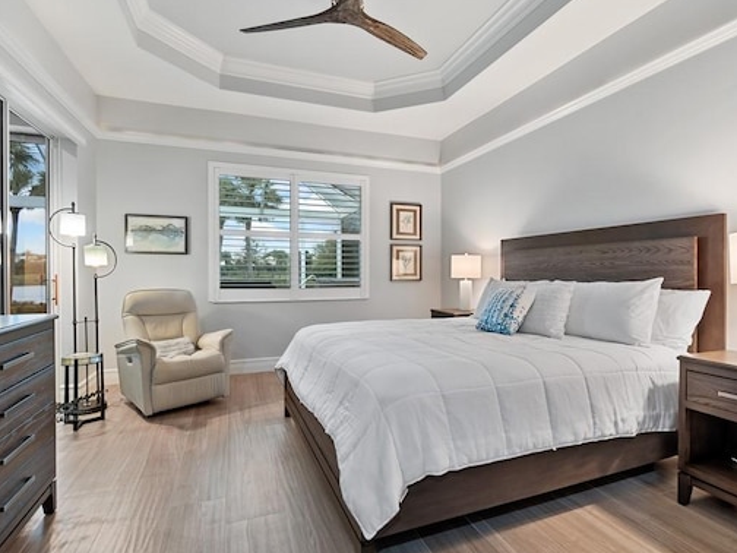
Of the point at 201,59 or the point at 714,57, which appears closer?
the point at 714,57

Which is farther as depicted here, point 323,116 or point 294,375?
point 323,116

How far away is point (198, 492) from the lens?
2.28m

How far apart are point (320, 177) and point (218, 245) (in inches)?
55.0

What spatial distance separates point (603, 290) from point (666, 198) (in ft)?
2.50

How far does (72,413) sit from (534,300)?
11.3 feet

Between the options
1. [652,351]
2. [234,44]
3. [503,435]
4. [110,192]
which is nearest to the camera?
[503,435]

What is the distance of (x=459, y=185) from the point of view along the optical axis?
524cm

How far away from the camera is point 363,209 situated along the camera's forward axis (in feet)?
17.5

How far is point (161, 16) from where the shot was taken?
3457mm

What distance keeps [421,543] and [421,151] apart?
4671 mm

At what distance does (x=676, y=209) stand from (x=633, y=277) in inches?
20.3

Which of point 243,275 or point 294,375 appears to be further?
point 243,275

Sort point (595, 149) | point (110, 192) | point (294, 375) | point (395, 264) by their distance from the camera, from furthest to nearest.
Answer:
point (395, 264) → point (110, 192) → point (595, 149) → point (294, 375)

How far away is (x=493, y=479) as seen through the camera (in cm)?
177

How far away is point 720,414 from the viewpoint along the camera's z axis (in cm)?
180

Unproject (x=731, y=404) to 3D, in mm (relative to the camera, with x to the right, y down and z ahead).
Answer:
(1616, 569, 1753)

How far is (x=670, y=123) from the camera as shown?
2.66 metres

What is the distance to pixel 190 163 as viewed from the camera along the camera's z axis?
475cm

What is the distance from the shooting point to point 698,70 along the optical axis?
2478 millimetres

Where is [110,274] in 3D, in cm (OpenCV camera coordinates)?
(-254, -2, 450)

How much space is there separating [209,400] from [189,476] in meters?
1.44

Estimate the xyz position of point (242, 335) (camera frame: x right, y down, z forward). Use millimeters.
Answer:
(-1383, 662, 4901)
